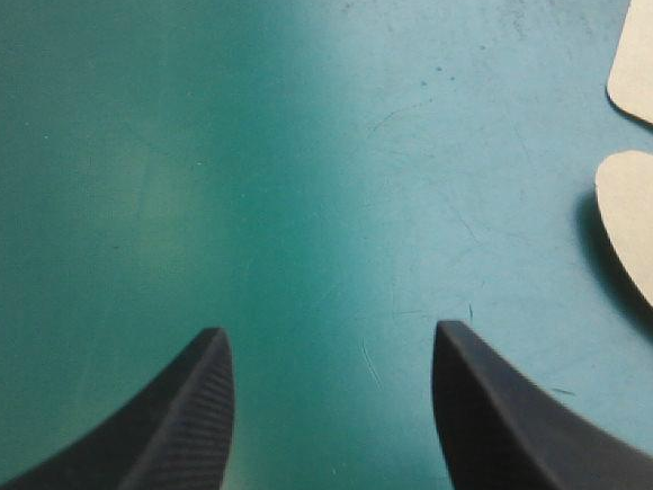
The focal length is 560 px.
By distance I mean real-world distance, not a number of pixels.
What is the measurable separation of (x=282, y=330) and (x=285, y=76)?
0.160m

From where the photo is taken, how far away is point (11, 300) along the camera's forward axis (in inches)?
11.99

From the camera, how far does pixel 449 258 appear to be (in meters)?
0.282

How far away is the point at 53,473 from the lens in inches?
2.76

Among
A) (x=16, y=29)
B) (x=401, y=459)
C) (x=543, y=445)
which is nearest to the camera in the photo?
(x=543, y=445)

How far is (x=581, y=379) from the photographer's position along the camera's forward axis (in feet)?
0.832

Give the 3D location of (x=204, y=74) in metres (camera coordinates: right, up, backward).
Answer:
(-0.077, 0.108, -0.349)

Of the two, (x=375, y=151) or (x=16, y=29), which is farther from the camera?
(x=16, y=29)

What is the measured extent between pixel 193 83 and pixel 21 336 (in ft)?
0.572

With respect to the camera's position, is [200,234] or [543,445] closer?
[543,445]

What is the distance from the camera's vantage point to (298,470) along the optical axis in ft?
0.835

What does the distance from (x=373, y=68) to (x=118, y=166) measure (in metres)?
0.163

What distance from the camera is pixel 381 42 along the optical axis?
1.119 ft

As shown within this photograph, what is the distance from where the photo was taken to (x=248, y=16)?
1.193 ft

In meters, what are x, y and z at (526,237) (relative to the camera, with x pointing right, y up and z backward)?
(0.101, 0.004, -0.282)

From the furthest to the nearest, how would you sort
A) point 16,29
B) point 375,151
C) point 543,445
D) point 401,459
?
point 16,29, point 375,151, point 401,459, point 543,445

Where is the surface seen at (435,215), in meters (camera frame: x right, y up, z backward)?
(0.057, 0.015, -0.292)

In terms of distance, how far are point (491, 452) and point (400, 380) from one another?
7.13 inches

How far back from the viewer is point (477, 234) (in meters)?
0.285

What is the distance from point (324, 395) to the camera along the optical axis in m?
0.265

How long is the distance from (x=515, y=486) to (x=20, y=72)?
0.400 meters

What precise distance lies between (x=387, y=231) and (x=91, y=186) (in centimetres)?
17.6
